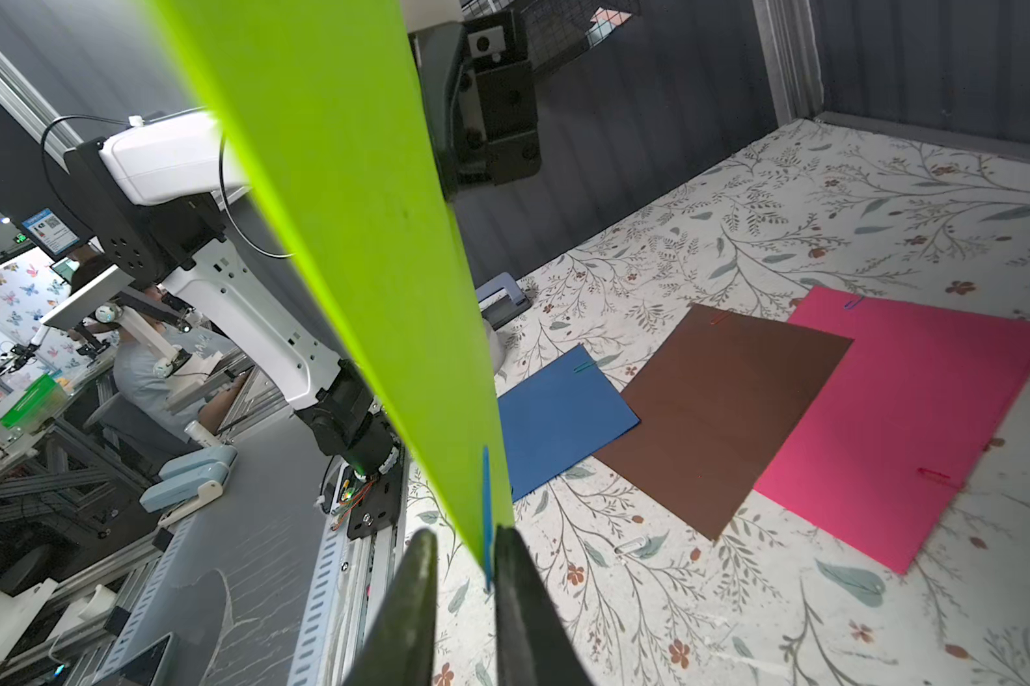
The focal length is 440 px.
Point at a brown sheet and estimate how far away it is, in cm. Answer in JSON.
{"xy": [725, 388], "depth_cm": 40.7}
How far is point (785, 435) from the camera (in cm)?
34.9
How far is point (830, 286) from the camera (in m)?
0.427
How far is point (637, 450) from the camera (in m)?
0.409
